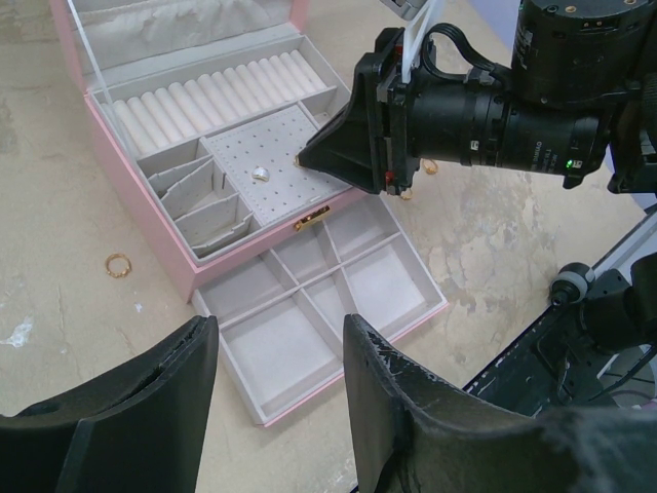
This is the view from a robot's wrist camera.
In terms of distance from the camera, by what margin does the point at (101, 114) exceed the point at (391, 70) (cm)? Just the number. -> 5.3
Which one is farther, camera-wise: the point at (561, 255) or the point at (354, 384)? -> point at (561, 255)
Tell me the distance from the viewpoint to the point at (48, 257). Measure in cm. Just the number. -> 34.9
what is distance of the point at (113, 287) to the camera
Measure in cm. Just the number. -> 36.0
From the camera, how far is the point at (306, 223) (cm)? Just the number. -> 37.2
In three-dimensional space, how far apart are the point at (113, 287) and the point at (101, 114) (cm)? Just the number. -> 13.9
